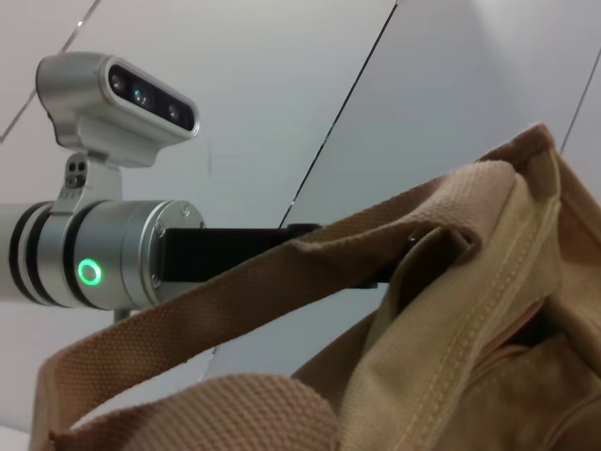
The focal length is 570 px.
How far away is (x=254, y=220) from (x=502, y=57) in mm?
436

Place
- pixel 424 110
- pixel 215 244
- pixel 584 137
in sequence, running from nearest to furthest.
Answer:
pixel 215 244, pixel 584 137, pixel 424 110

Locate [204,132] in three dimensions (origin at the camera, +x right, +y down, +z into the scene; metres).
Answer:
(-0.152, -0.140, 0.840)

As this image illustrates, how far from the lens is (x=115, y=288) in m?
0.225

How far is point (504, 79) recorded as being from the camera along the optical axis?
2.546ft

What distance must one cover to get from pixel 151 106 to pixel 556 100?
23.45 inches

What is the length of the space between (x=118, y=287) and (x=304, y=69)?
0.756 meters

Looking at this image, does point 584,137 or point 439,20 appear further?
point 439,20

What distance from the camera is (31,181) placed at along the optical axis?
0.717 metres

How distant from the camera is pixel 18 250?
0.796ft

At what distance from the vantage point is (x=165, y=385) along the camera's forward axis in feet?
2.810

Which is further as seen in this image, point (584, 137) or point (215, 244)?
point (584, 137)

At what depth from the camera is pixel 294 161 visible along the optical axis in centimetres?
93.7

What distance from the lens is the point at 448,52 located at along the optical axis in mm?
877

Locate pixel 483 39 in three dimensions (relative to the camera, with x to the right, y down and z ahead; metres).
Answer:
(0.258, -0.274, 0.839)

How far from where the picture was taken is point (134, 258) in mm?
216

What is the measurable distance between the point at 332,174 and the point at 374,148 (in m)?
0.081
